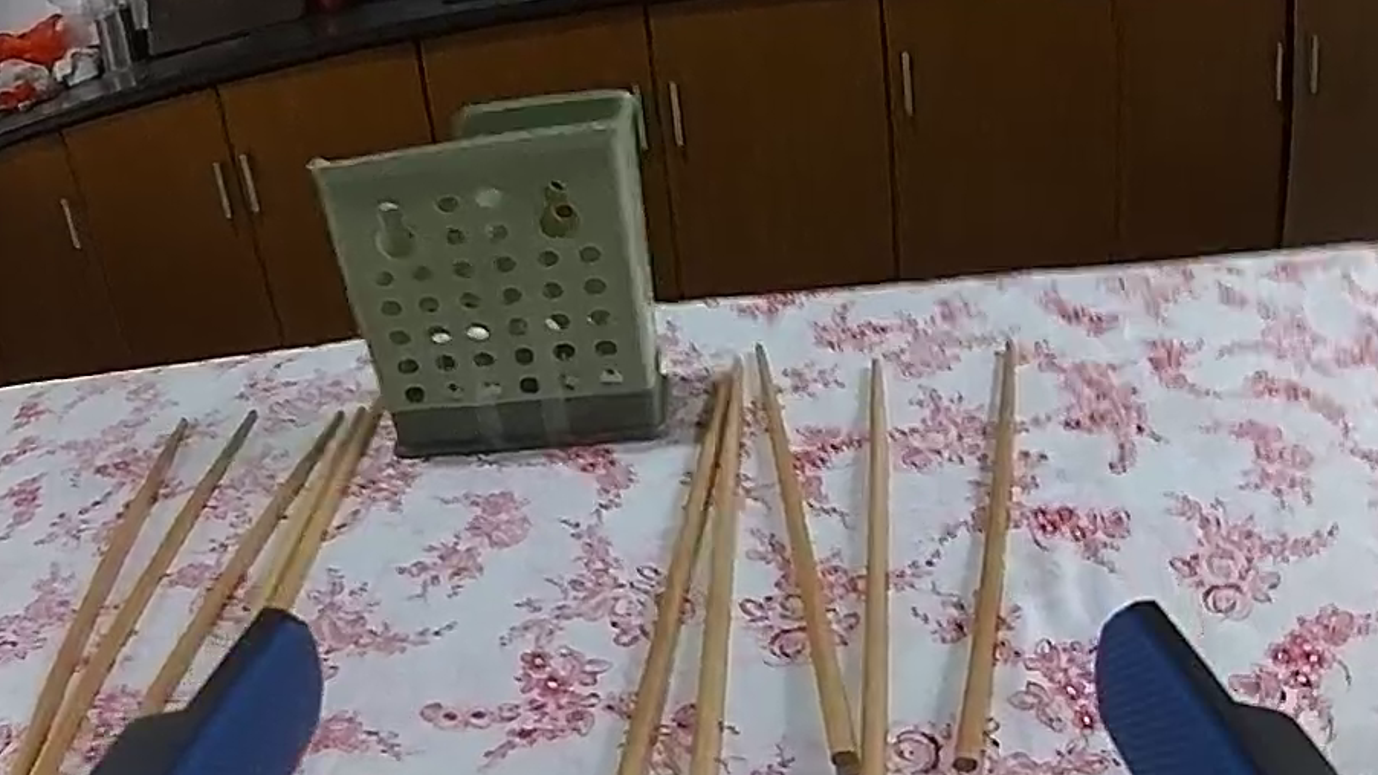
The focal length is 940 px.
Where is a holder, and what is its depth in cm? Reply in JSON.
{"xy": [500, 311], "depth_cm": 39.3}
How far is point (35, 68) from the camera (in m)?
1.780
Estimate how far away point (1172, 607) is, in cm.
28.2
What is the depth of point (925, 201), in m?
1.587
